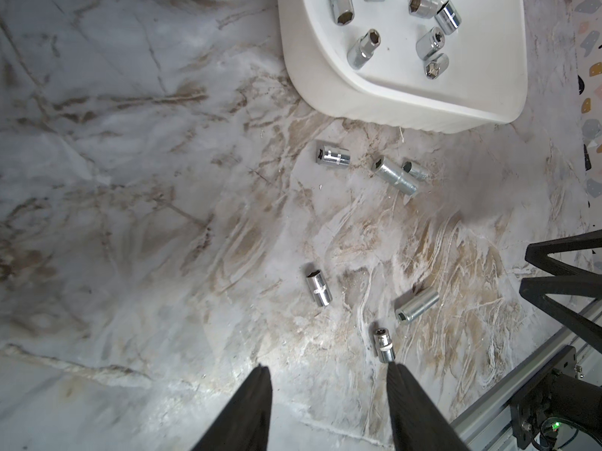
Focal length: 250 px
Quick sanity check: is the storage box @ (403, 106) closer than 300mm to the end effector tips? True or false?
True.

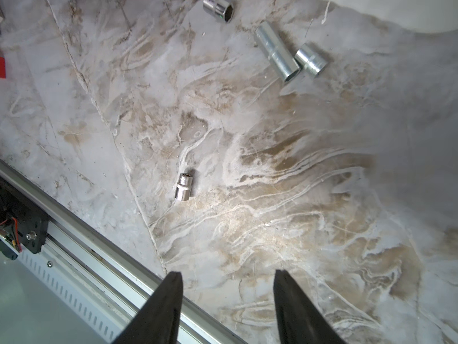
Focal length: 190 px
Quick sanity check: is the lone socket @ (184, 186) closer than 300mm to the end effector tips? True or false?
True.

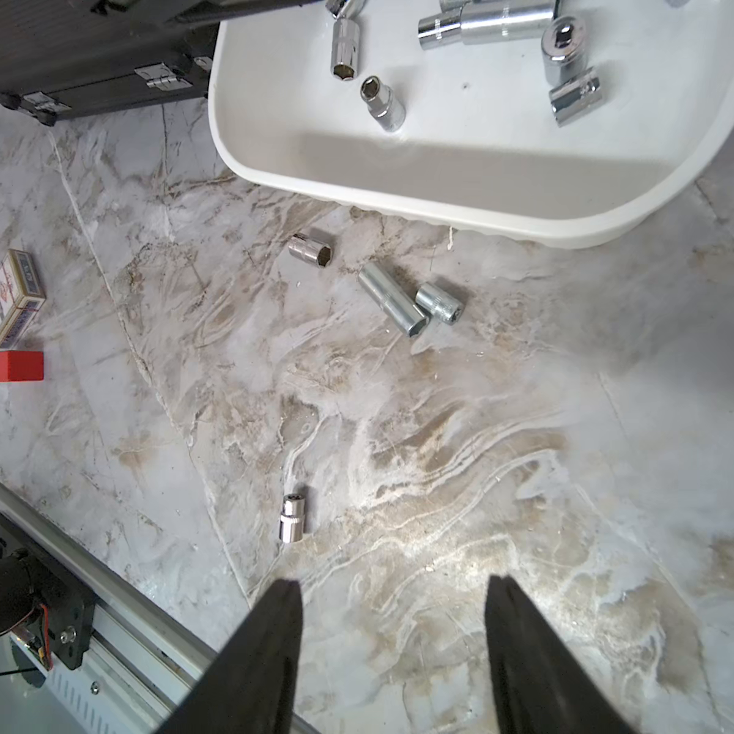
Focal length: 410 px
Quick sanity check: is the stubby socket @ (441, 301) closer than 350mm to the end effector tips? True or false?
True.

